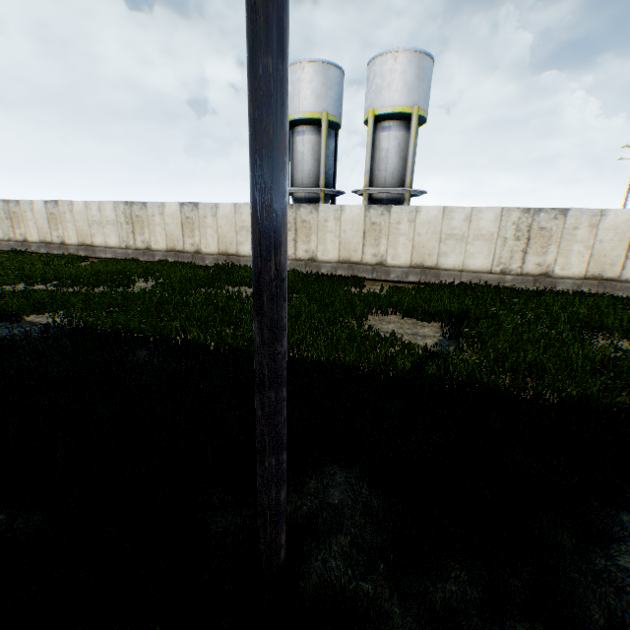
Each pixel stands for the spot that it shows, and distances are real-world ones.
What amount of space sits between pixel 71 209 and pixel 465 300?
2479 centimetres

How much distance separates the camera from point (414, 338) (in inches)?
331

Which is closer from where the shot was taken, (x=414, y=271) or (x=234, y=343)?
(x=234, y=343)

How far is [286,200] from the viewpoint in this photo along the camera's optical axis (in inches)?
70.2

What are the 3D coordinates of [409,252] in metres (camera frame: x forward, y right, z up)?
(15.65, 4.72, 3.11)

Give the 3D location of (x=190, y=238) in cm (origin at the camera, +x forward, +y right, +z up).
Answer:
(1908, -754, 462)

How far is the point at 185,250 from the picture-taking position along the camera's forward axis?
63.7 feet

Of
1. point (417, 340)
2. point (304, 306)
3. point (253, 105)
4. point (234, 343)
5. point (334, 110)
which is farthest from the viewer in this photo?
point (334, 110)

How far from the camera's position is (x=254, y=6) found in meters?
1.47

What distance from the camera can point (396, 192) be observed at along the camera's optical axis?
20281 mm

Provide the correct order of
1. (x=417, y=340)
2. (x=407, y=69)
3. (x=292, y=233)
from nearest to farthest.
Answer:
(x=417, y=340) < (x=292, y=233) < (x=407, y=69)

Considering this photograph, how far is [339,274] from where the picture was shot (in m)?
16.4

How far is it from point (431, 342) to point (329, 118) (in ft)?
62.1

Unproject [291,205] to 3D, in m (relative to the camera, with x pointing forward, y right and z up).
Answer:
(16.75, -1.23, 5.84)

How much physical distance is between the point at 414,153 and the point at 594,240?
1182cm

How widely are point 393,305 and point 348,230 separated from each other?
7172 mm

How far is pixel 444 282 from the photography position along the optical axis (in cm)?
1550

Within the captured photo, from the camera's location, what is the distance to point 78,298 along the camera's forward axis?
1004cm

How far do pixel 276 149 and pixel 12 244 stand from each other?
3178cm

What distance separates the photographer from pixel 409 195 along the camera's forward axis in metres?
20.5

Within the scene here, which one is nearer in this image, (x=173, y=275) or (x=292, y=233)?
(x=173, y=275)

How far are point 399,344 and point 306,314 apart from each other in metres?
2.88

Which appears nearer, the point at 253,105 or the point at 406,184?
the point at 253,105
